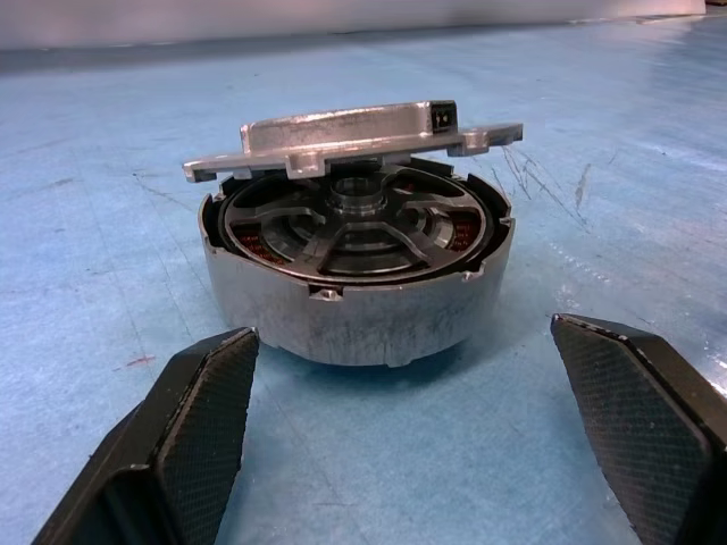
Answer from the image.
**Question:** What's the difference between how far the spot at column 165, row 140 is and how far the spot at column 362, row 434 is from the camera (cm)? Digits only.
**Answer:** 16.5

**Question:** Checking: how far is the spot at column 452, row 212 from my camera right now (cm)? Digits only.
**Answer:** 14.0

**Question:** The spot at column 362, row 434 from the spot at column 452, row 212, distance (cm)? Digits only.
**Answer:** 7.1

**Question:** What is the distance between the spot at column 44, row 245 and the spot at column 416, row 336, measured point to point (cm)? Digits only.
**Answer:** 16.0

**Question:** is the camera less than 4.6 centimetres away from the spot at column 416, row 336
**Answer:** no

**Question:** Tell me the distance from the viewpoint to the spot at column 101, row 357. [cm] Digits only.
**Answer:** 13.3

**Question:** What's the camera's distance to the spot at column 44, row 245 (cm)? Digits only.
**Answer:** 18.0

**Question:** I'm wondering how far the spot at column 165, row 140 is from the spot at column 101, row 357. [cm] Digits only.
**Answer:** 18.7

